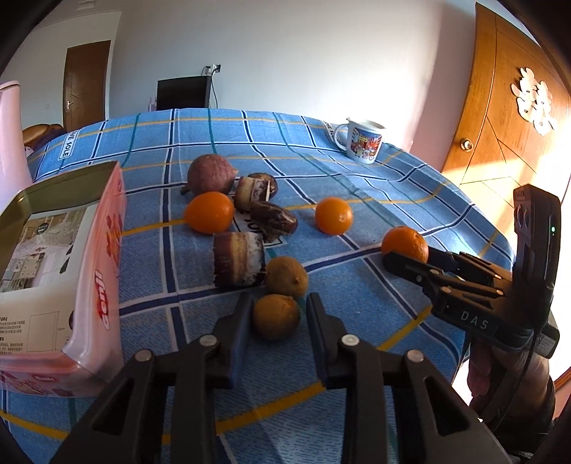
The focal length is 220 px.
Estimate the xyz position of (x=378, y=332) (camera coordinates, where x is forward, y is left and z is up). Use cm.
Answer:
(12.5, -6.5, -5.8)

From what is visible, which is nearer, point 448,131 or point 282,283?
point 282,283

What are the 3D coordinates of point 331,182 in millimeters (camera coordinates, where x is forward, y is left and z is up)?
(301, -75, 90)

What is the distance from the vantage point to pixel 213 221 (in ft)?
0.53

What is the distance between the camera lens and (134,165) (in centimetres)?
26.0

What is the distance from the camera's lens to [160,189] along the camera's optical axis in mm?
215

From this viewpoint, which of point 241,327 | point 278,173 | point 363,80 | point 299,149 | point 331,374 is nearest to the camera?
point 331,374

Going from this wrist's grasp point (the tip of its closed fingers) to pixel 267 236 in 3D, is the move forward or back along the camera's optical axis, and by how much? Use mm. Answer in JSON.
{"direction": "forward", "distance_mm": 47}

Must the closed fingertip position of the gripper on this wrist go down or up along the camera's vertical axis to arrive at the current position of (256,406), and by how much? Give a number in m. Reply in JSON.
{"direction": "down", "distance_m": 0.041}

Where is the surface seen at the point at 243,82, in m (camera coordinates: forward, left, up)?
(1.240, 0.260, 1.158)

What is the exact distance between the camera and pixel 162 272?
0.13 metres

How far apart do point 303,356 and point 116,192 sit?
187 mm

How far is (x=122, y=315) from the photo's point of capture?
10.2cm

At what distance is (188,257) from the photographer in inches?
5.75

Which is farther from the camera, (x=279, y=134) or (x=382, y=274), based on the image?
(x=279, y=134)

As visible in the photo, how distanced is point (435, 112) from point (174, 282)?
1.25 m

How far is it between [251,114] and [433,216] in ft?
1.39

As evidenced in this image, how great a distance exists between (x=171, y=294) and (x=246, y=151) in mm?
301

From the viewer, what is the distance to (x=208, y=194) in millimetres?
163

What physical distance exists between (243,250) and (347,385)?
87mm

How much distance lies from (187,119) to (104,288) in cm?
39.4

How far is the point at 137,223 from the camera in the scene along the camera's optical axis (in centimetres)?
16.6

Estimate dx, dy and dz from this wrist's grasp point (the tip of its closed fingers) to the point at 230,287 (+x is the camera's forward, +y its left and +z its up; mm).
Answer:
(3, 31, 7)

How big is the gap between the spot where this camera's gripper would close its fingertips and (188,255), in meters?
0.07

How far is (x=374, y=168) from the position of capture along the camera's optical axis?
45.0 centimetres

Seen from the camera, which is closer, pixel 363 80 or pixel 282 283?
pixel 282 283

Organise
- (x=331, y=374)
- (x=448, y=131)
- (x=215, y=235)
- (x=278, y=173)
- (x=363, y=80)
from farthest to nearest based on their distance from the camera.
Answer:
(x=363, y=80) → (x=448, y=131) → (x=278, y=173) → (x=215, y=235) → (x=331, y=374)
